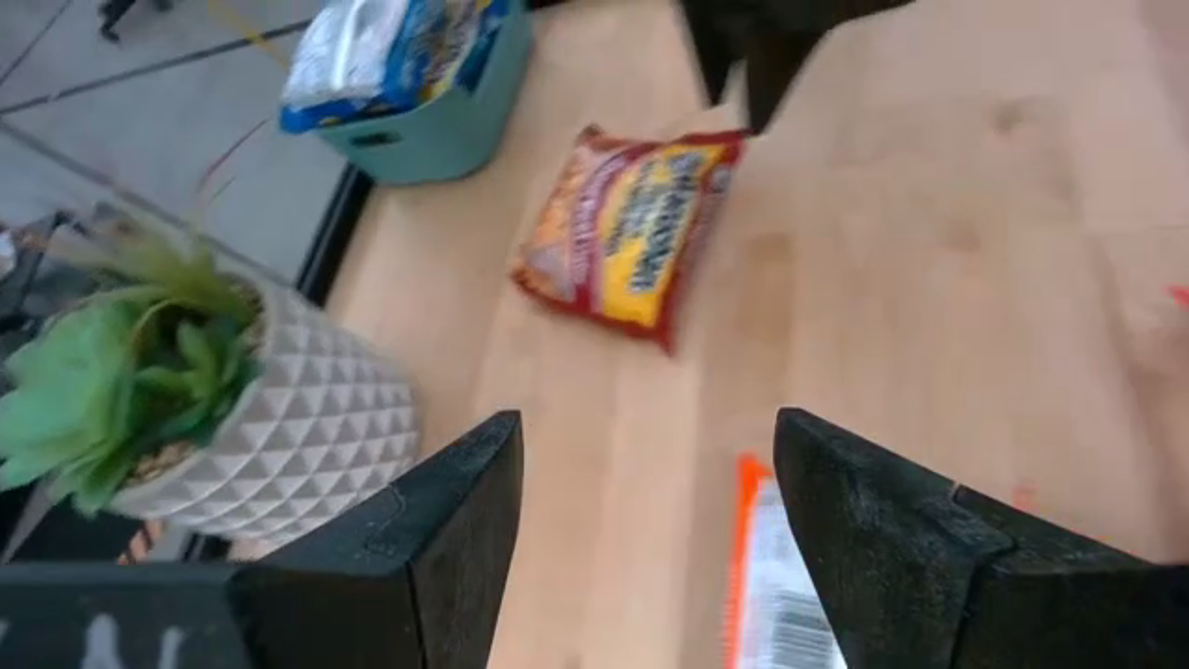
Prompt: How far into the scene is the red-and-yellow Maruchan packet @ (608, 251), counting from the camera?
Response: 33.9 centimetres

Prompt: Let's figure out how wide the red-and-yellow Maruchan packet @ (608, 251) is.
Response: 9.4 centimetres

